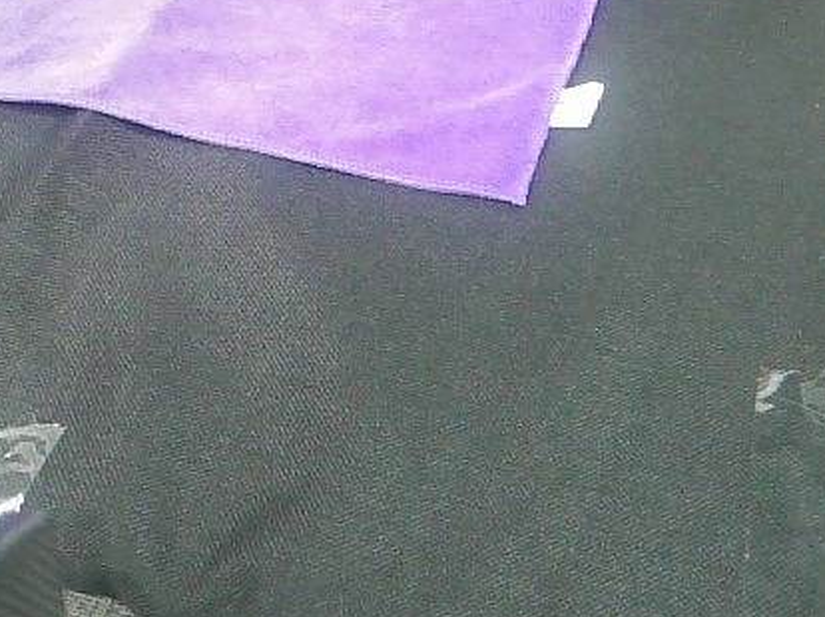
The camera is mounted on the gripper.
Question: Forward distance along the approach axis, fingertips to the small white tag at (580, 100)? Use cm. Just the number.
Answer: 36.8

